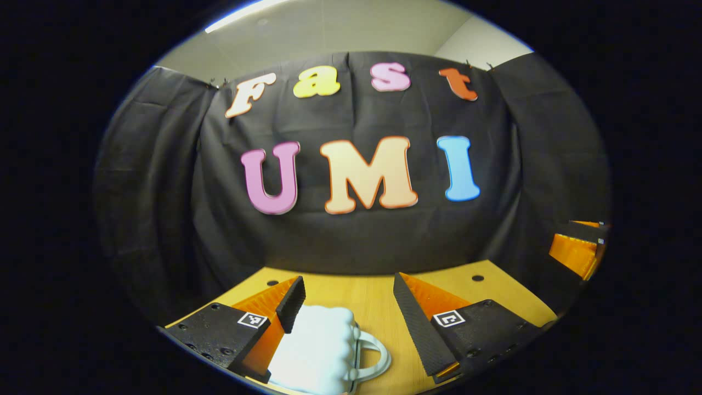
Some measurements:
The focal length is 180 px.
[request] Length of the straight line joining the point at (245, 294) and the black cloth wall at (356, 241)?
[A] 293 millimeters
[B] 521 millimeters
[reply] B
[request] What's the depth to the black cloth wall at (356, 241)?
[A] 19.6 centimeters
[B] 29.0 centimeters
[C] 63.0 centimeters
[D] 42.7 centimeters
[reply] C
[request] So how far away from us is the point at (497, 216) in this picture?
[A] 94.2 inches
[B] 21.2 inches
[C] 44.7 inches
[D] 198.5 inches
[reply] B
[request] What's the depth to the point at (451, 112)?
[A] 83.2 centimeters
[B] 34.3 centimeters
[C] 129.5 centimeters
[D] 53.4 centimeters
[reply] D
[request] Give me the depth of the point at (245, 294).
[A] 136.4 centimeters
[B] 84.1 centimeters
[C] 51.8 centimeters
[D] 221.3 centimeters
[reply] C
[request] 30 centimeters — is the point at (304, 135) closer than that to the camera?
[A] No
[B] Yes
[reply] A
